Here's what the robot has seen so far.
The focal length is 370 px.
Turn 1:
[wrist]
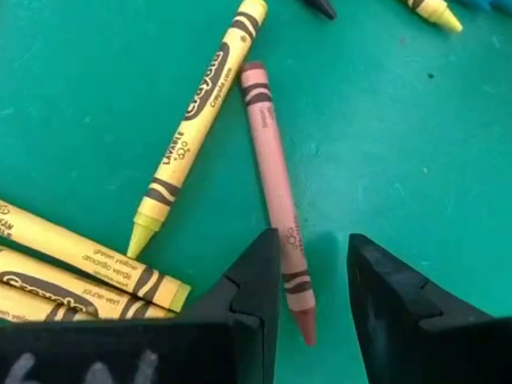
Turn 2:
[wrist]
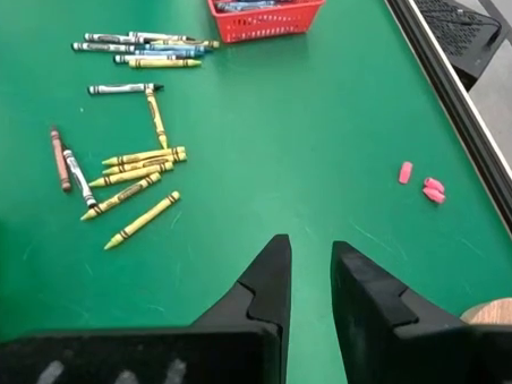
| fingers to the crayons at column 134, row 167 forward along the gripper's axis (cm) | 30 |
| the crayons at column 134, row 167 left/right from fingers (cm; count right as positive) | -18 |
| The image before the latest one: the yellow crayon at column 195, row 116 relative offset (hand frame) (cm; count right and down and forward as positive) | -4, -4, 2 |
